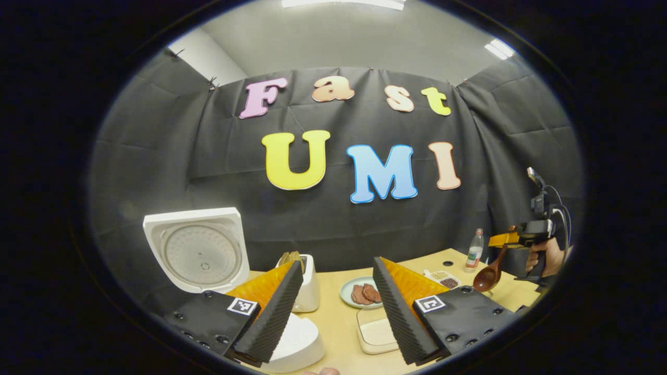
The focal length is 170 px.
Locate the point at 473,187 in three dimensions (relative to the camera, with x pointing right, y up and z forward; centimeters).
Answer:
(75.9, 1.1, 67.9)

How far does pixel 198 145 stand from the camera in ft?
2.425

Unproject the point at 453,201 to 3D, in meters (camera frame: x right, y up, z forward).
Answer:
(0.660, -0.078, 0.759)

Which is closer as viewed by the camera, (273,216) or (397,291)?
(397,291)

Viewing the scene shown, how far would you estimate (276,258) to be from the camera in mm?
778

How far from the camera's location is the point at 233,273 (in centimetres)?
35.4

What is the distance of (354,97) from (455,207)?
0.916 meters

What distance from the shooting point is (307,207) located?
0.796 metres

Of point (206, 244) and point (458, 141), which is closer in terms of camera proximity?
point (206, 244)

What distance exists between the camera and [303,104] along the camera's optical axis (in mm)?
806

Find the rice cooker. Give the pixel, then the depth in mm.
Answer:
(200, 252), 272 mm

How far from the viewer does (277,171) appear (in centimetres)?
78.1

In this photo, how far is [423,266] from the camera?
0.677 metres

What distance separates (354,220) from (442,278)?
1.781 feet

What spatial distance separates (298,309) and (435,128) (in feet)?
3.877

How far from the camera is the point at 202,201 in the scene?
0.731 metres

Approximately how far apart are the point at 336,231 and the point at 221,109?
3.654 feet

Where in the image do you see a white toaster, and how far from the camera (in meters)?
(307, 284), 0.419 meters
